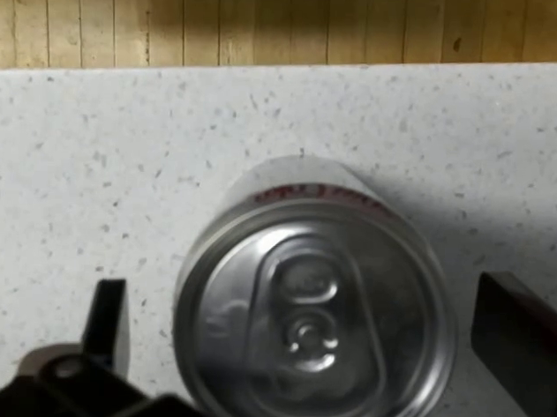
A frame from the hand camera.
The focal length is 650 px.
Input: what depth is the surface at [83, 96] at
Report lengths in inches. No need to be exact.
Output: The depth is 9 inches.
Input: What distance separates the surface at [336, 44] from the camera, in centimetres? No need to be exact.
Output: Its depth is about 110 centimetres.
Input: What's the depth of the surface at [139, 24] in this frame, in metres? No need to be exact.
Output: It's about 1.09 metres away.
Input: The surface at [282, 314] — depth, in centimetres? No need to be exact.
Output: Its depth is about 12 centimetres.
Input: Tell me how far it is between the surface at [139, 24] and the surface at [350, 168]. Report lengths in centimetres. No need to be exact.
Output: Roughly 95 centimetres in a straight line.
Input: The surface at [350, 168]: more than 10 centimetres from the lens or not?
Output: yes
